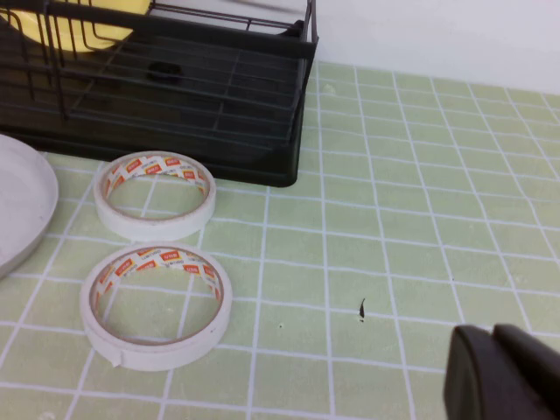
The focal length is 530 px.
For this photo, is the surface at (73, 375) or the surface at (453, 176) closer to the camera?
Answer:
the surface at (73, 375)
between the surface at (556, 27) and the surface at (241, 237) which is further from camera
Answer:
the surface at (556, 27)
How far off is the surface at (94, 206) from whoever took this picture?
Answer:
~40.8 centimetres
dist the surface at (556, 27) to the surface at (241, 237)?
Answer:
~49.3 centimetres
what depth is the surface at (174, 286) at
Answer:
~36.8 centimetres
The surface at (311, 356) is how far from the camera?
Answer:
~34.7 centimetres
